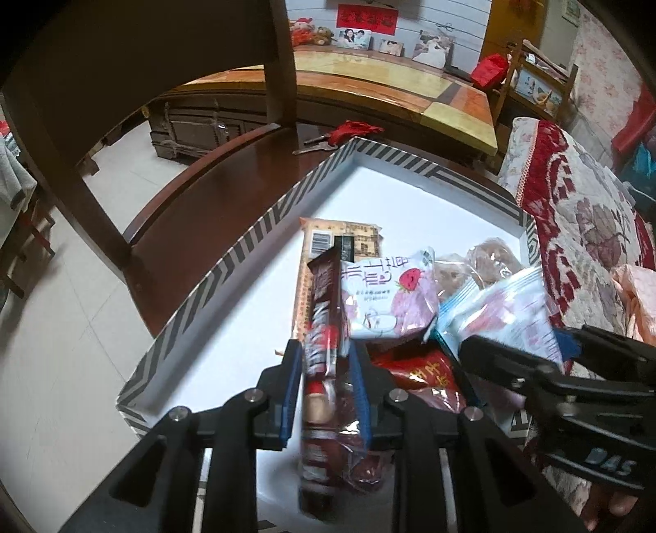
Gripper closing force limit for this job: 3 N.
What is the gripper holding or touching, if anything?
A long, dark snack packet

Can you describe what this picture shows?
A black gripper reaches into a white box with a striped rim that holds several packaged snacks, in a room with a wooden chair, a wooden table and a patterned red and cream cover.

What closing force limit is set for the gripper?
The gripper's closing force limit is set to 3 N.

For the striped-rimmed box at <230, 263> and the spot at <324, 312>, how much farther from the camera is the first in centimetres?
2.7 centimeters.

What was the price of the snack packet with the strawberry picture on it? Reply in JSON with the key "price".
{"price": "can't tell from the photo"}

Quick one: depth of the spot at pixel <366, 337> in centimetres?
12.3 centimeters.

So how far away from us is the spot at pixel <413, 226> in this picture in centimetres?
22.6 centimeters.

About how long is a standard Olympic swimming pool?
50 metres

